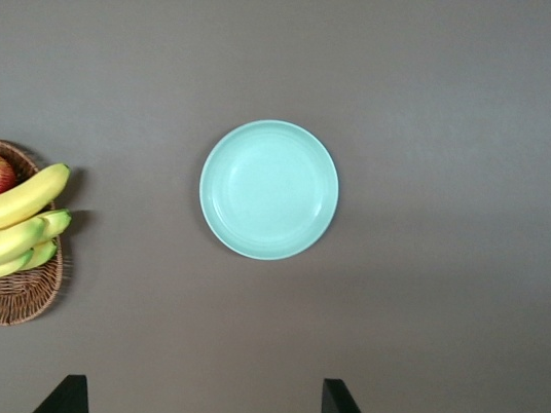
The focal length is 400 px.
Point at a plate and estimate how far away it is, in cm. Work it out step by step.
Position in the image: (270, 189)
Edges: (269, 120), (269, 260)
Size in pixels = 260 - 120 = 140 px
Actual size ≈ 20.0 cm
Depth = focal length * actual size / size in pixels = 400 * 20.0 / 140 = 57.1 cm
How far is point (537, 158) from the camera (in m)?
0.588
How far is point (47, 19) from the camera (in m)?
0.545
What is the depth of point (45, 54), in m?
0.554
